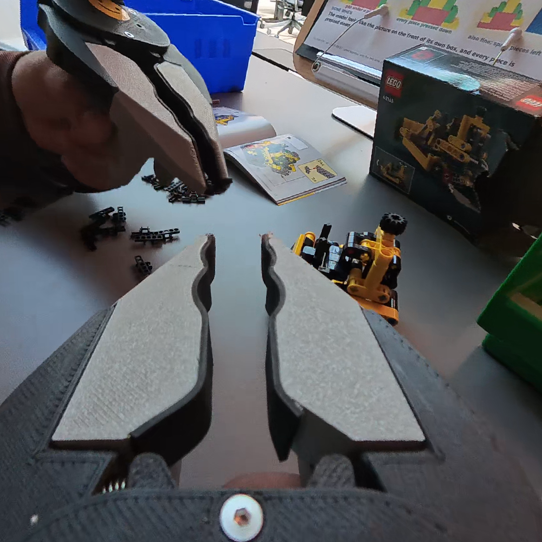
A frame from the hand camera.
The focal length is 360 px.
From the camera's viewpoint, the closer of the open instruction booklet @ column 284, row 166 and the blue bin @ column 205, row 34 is the open instruction booklet.
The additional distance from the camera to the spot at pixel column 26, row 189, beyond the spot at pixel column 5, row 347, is 11.4 centimeters.
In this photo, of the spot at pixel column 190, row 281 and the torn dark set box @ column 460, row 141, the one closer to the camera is the spot at pixel column 190, row 281.
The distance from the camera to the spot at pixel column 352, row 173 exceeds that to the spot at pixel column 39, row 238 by 15.8 centimeters.
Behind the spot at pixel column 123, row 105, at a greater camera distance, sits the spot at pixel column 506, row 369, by 6.4 centimeters.
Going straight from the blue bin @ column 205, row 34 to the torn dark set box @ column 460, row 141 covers 36.9 centimeters.
